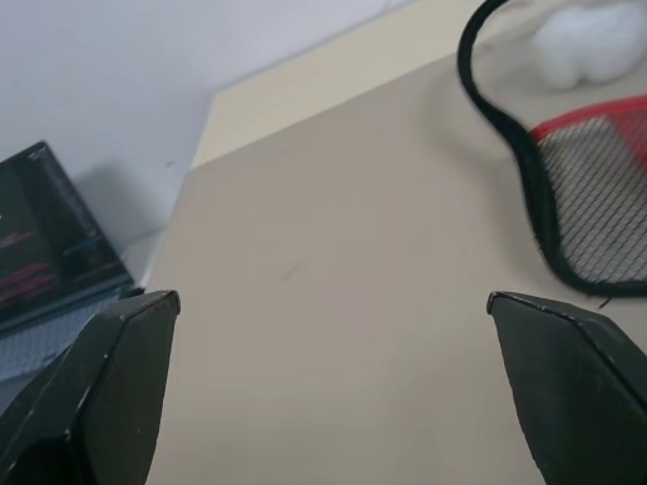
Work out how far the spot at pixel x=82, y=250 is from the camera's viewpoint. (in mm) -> 767 mm.
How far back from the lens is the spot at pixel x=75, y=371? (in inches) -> 2.5 in.
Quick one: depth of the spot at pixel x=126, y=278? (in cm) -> 78.6 cm.
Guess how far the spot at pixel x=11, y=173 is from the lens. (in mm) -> 715 mm.
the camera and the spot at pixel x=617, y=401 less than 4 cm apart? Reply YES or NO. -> NO.
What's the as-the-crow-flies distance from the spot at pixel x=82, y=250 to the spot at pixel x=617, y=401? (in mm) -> 819 mm.
